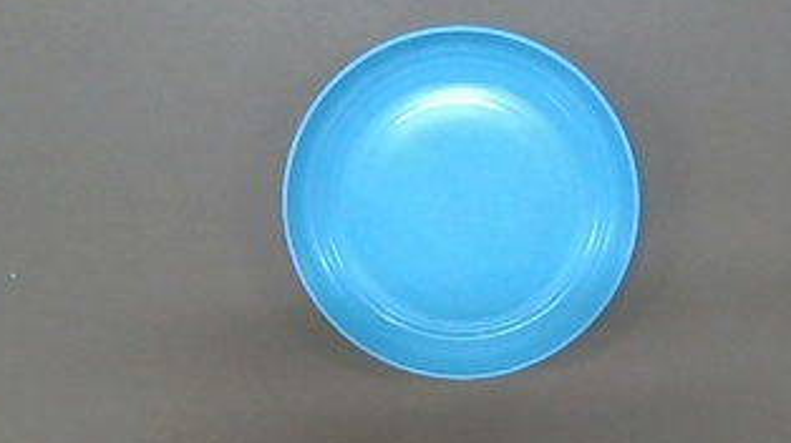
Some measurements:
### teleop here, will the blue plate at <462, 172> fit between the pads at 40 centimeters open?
yep

